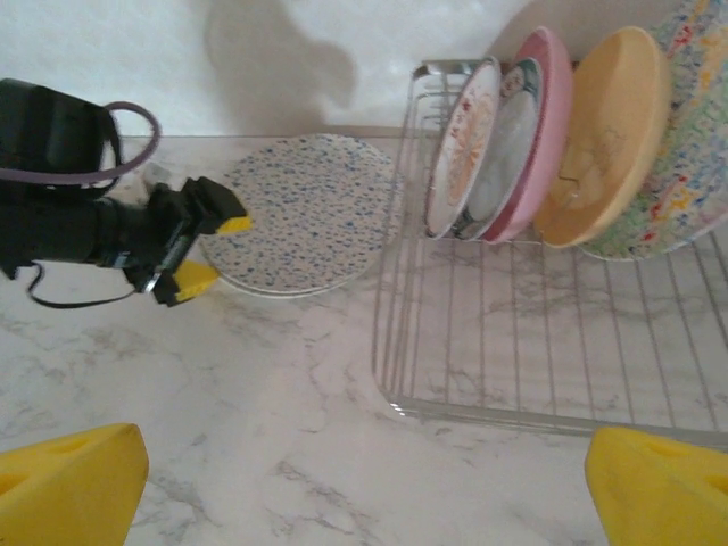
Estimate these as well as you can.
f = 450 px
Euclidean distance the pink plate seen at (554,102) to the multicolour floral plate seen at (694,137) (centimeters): 13.3
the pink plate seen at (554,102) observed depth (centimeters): 33.3
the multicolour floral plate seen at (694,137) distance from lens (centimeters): 36.4
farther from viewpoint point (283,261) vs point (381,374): point (283,261)
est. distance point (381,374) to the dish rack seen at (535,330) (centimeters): 15.7
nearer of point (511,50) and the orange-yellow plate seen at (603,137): orange-yellow plate seen at (603,137)
